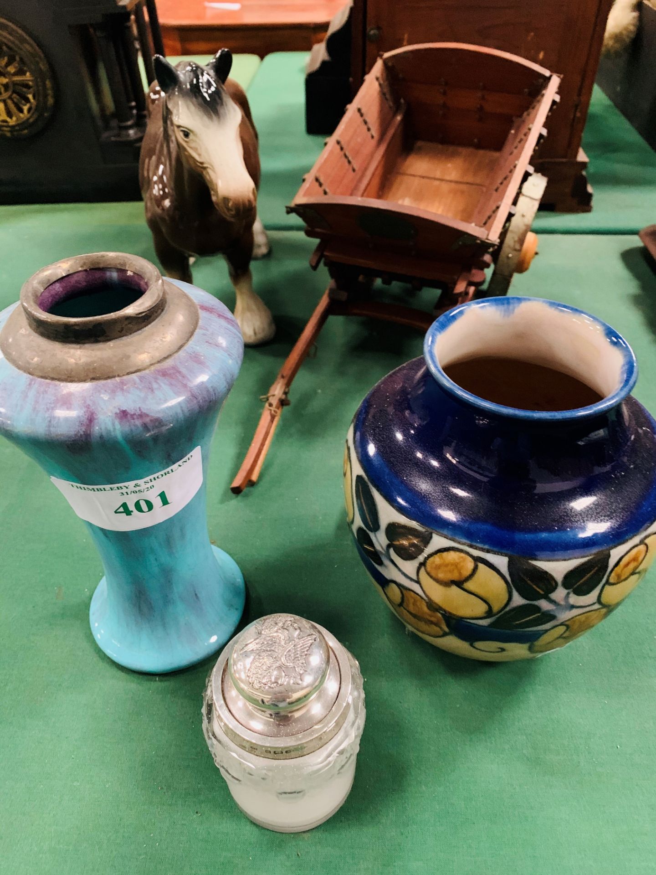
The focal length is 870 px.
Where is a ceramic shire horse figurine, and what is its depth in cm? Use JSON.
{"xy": [205, 180], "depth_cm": 52.0}
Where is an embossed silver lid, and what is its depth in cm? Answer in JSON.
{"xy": [281, 687], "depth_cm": 35.4}
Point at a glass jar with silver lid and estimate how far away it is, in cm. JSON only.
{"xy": [285, 722], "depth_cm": 36.4}
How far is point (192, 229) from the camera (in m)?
0.56
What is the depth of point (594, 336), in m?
0.38
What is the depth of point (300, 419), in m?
0.59
